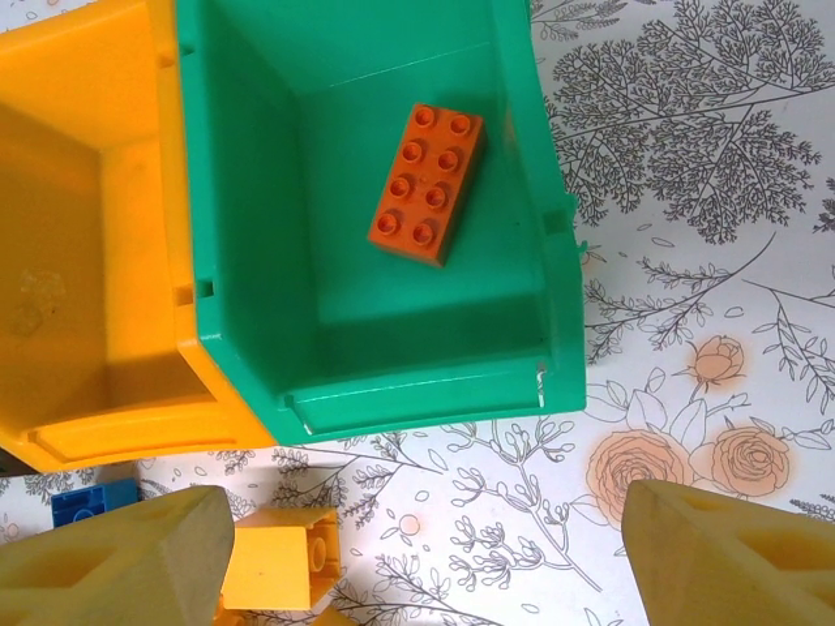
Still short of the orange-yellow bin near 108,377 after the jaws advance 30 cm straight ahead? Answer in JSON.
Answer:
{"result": false}
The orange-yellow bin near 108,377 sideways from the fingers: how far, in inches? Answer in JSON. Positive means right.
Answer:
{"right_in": -6.3}
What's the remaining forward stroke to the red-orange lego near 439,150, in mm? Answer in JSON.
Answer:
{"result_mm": 154}
